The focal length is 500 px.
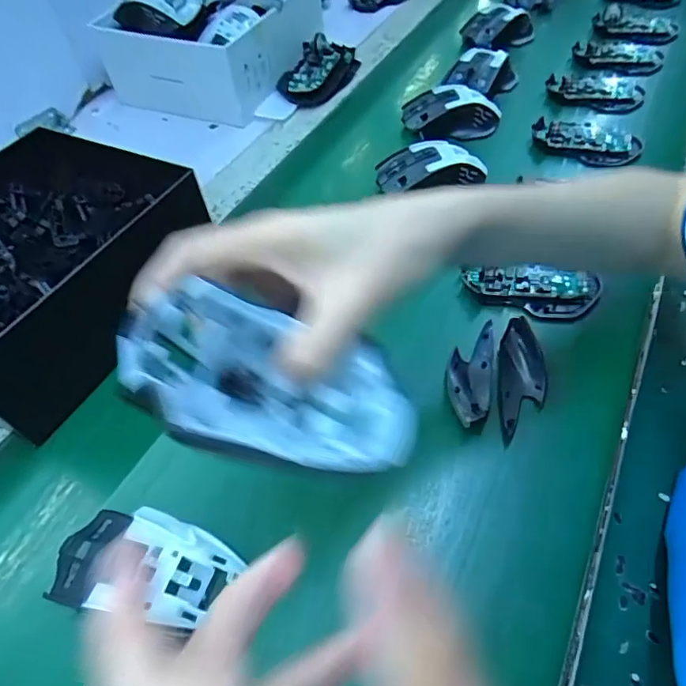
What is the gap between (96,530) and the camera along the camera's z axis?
302 millimetres

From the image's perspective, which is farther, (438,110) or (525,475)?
(438,110)

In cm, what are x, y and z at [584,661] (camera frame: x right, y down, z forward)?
(13.4, 17.6, 25.6)

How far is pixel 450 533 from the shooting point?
0.307m

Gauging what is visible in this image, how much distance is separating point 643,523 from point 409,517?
14.9 centimetres

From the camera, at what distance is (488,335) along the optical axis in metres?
0.392

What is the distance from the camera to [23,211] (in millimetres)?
476

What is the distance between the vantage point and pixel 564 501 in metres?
0.320

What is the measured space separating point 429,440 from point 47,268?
36.8 cm

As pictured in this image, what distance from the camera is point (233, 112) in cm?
62.2

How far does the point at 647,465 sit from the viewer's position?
0.323 metres

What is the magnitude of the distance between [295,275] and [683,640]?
25.2 cm

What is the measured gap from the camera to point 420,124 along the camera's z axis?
1.879 ft

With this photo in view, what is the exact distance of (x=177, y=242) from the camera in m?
0.221

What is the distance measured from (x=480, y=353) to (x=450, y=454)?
0.089 metres

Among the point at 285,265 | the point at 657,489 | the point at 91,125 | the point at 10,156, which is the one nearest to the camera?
the point at 285,265

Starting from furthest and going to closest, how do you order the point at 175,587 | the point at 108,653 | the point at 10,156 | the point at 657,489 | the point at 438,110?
the point at 438,110 > the point at 10,156 > the point at 657,489 > the point at 175,587 > the point at 108,653

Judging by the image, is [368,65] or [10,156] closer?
[10,156]

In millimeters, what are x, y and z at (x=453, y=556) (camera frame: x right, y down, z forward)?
(70, 135, 299)

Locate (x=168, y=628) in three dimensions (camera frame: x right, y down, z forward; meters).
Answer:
(-0.093, 0.155, 0.263)

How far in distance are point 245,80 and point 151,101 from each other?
13.5 centimetres

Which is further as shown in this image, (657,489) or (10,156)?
(10,156)

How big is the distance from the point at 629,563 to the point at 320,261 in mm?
260
